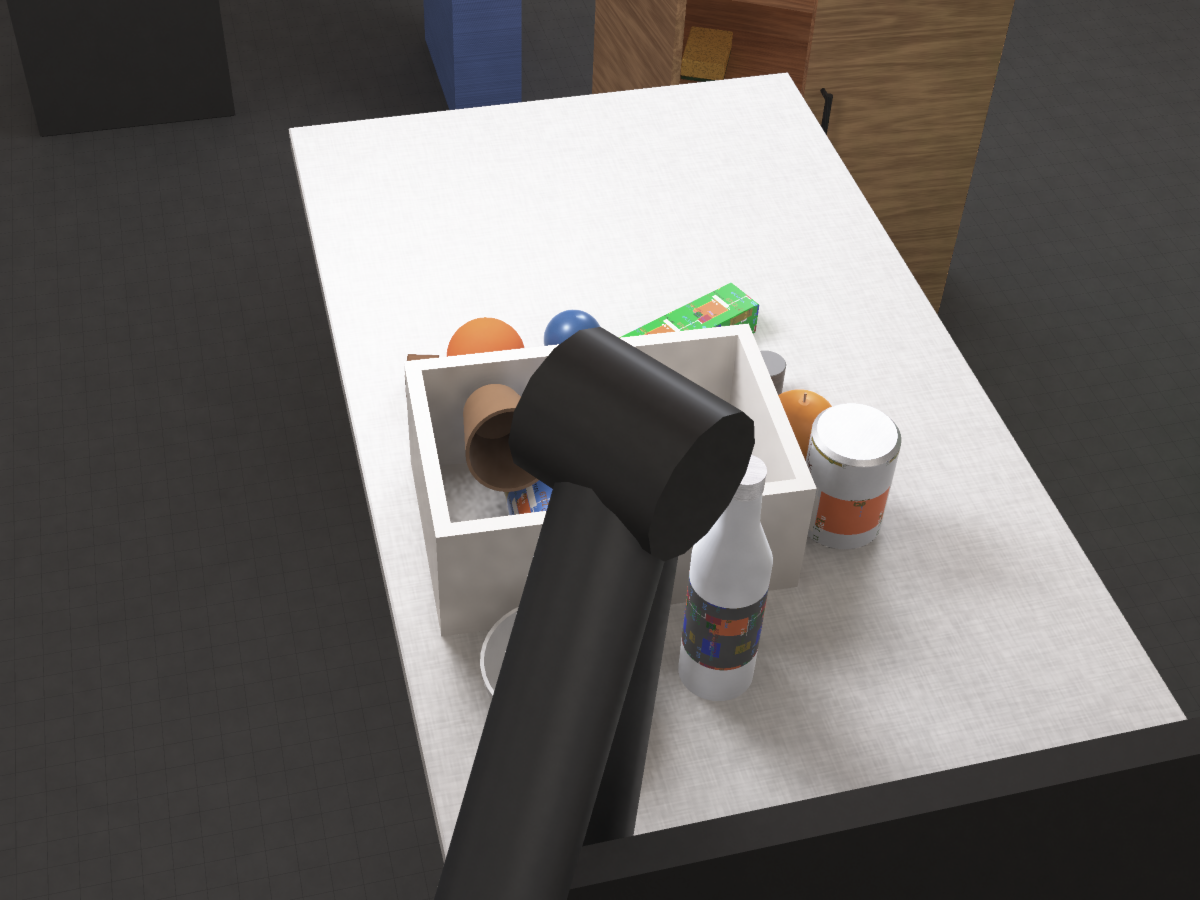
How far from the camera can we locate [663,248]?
1.655m

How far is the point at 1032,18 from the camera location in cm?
378.7

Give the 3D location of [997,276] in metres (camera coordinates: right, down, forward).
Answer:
(0.769, -0.336, 3.094)

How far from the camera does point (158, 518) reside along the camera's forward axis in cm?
257.4

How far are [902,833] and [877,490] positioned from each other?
22.82 inches

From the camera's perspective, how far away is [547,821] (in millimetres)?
654

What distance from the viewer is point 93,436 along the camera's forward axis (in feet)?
8.851

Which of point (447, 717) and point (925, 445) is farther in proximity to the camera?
point (925, 445)

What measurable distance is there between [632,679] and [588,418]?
6.15 inches

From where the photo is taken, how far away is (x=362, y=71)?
351.8 centimetres

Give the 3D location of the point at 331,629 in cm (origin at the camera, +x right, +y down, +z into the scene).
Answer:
(-40.8, 27.3, 242.9)

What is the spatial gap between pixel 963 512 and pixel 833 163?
52.6 cm

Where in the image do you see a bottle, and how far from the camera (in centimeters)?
(727, 596), 116.4 centimeters

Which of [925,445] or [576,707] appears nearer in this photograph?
[576,707]

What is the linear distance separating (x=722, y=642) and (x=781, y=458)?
0.175 meters

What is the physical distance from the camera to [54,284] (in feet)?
9.749

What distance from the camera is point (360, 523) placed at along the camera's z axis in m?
2.583

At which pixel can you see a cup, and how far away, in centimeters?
(493, 439), 135.7 centimeters

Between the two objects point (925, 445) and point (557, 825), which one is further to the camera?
point (925, 445)
